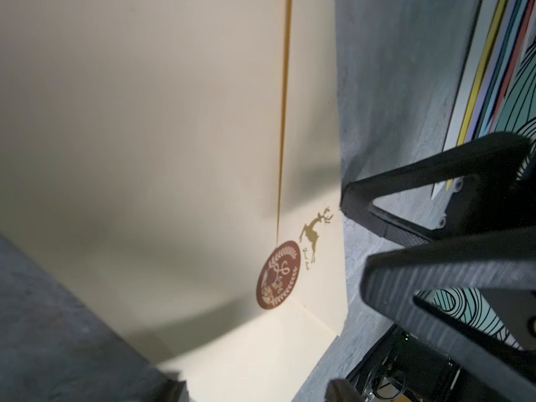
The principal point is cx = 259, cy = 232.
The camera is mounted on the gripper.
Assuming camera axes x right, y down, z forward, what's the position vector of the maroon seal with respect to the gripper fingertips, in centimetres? (1.1, -3.7, 2.6)
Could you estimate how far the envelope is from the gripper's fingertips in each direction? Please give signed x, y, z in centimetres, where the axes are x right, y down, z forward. (-2.8, -7.3, -3.6)
